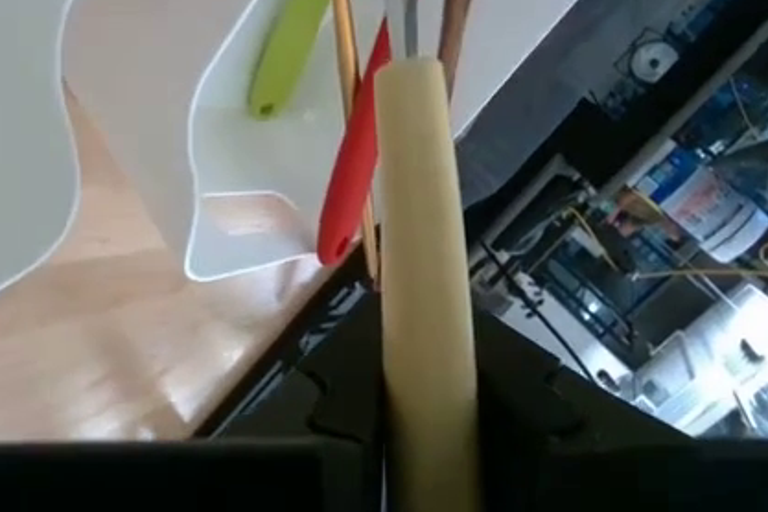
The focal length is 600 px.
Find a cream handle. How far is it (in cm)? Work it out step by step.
Position in the image: (428, 345)
Edges: (382, 298), (468, 293)
Size in pixels = √((468 − 382)² + (298 − 293)²) = 86 px
Real size ≈ 1.1 cm
Depth = focal length × real size ÷ size in pixels = 600 × 1.1 ÷ 86 = 7.7 cm
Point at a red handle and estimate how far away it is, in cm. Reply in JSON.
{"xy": [354, 166], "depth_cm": 21.7}
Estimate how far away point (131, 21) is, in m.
0.16
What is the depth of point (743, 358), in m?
3.40
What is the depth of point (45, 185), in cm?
10.4
